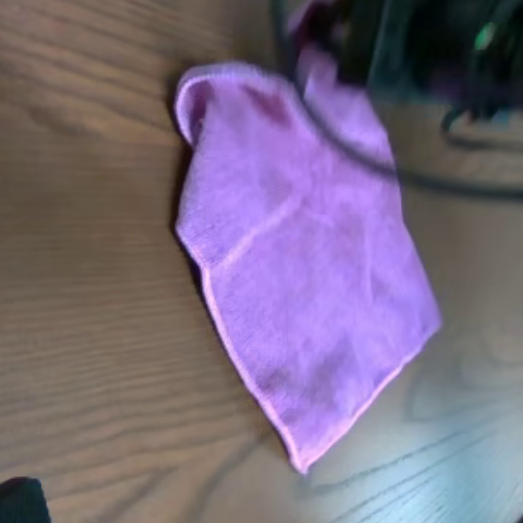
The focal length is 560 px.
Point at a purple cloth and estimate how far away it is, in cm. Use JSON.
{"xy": [294, 235], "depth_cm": 39.9}
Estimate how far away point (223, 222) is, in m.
0.353
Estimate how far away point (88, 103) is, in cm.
29.5
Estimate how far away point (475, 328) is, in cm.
59.4
